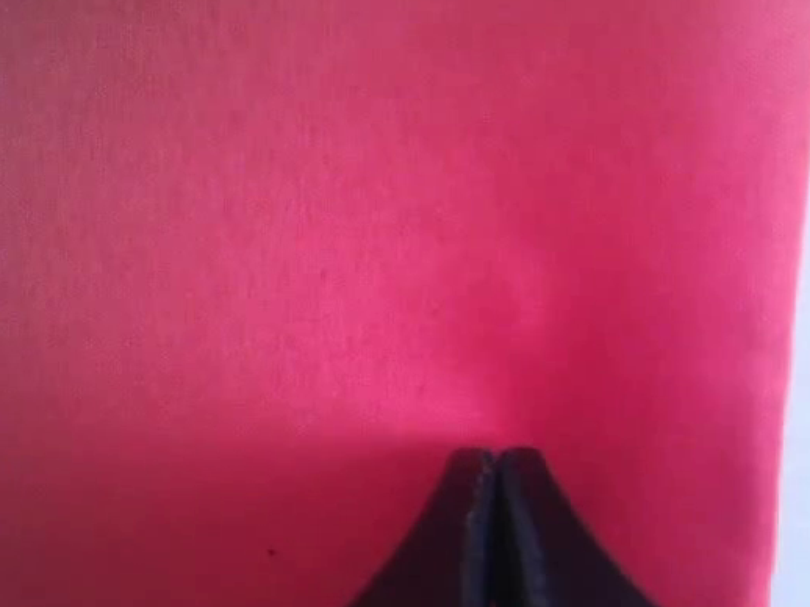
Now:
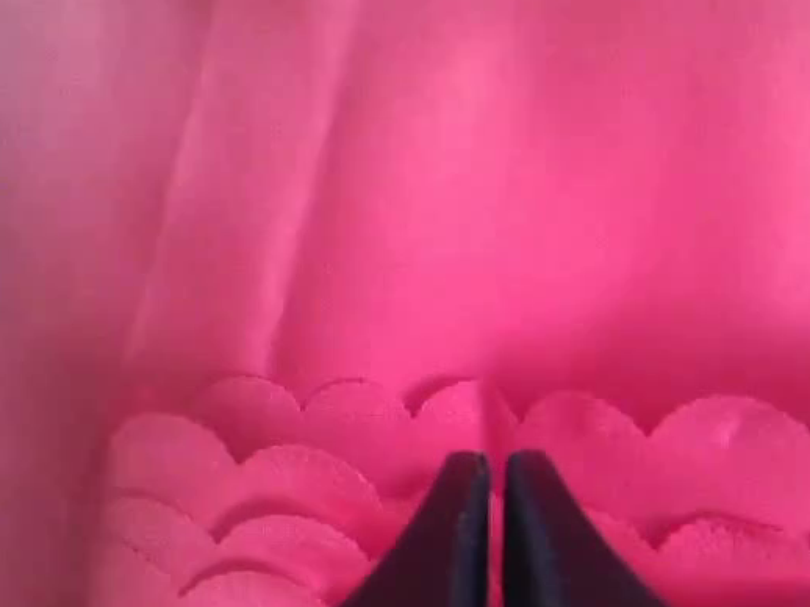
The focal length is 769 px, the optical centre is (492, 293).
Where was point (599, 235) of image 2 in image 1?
[428, 360]
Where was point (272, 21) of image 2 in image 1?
out of view
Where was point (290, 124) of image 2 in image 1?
out of view
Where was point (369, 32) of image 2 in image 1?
out of view
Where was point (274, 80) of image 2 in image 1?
out of view
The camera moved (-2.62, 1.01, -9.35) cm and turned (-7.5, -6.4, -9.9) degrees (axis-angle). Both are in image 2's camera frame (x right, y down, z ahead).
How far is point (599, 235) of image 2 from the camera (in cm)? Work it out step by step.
Same point in image 1: (428, 360)
Lens distortion: small
Corrected for the turn = (428, 360) rotated by (7.5, 6.4, 9.9) degrees = (512, 255)
Disparity in x = 512 − 599 = -87 px
Pixels from centre = 512 − 492 = 20 px
Depth = (focal length × move right − pixels from centre × move ahead) / disparity = (769 × (-2.62) − 20 × (-9.35)) / (-87) = (-2014.78 − (-187)) / (-87) = -1827.78 / (-87) = 21.0 cm
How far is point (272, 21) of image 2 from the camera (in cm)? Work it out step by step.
Same point in image 1: out of view, so can't triangulate
Depth by eye ≈ 22.8 cm
